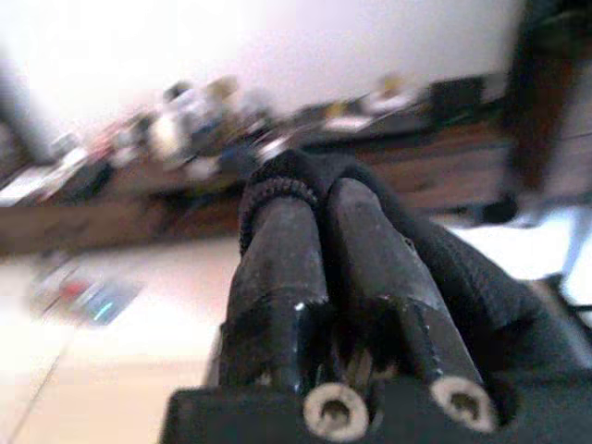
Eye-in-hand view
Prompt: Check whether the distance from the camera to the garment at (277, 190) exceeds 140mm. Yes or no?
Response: no

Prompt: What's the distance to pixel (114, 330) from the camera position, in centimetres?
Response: 113.2cm

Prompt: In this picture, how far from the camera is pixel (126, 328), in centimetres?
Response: 113.1cm

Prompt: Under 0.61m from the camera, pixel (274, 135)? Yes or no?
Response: no

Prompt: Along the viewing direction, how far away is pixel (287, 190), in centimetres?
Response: 8.2cm

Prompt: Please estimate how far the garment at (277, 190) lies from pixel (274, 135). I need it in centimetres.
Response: 109.0cm

